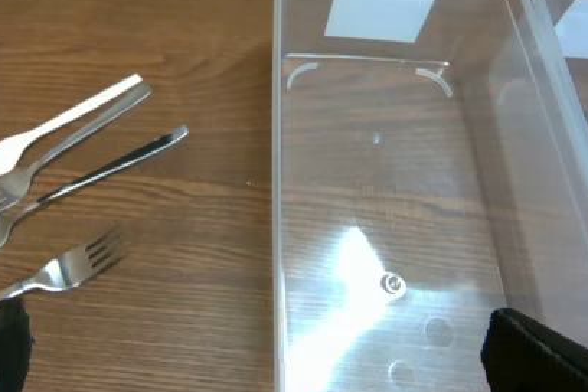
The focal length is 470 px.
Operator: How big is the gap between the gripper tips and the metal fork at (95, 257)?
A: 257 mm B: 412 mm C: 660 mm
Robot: A
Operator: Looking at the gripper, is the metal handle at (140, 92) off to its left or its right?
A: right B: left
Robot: B
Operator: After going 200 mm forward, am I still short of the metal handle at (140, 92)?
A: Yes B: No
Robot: A
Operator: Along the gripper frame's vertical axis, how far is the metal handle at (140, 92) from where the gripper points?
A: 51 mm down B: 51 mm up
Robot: A
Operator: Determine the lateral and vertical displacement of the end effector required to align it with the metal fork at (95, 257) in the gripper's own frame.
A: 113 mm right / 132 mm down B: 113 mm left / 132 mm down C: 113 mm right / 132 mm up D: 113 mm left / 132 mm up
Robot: B
